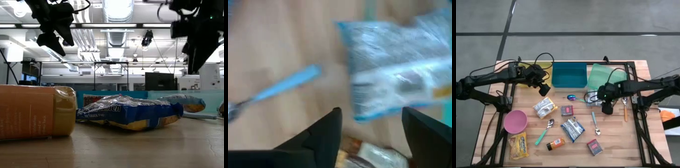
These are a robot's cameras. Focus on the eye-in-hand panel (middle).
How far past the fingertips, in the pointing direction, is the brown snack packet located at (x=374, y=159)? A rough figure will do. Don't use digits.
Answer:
five centimetres
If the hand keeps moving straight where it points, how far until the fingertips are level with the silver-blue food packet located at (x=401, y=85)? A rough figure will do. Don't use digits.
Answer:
six centimetres
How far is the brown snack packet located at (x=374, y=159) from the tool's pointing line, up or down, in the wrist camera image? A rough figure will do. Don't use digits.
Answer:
down: eight centimetres
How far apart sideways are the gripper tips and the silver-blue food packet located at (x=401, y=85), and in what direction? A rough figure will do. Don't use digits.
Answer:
right: three centimetres
